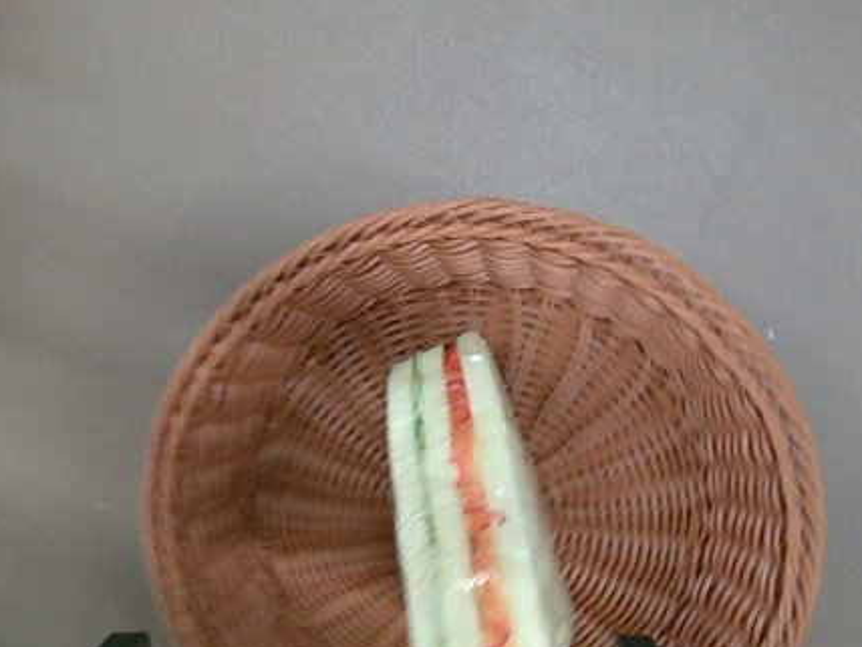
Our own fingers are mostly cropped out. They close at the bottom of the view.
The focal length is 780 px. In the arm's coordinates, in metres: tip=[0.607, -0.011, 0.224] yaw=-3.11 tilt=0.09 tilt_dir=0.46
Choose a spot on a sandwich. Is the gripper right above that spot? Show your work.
Sandwich: pixel (472, 535)
Where the gripper would land: (444, 453)
Error right in the picture ≈ 0.011 m
Error up in the picture ≈ -0.024 m
Picture right, in the arm's axes = (cos(yaw), sin(yaw)) = (cos(-3.11), sin(-3.11)) = (-1.000, -0.032)
Picture up, in the arm's axes = (-sin(yaw), cos(yaw)) = (0.032, -1.000)
Move = error right × picture right + error up × picture up = 0.011 × (-1.000, -0.032) + (-0.024) × (0.032, -1.000) = (-0.012, 0.024) m
Goal = tip + move = (0.607, -0.011) + (-0.012, 0.024) = (0.595, 0.013) m
Length of the move = √((-0.012)² + 0.024²) = 0.027 m
Lined up (within 0.02 m)? 0.027 ≥ 0.02, so no
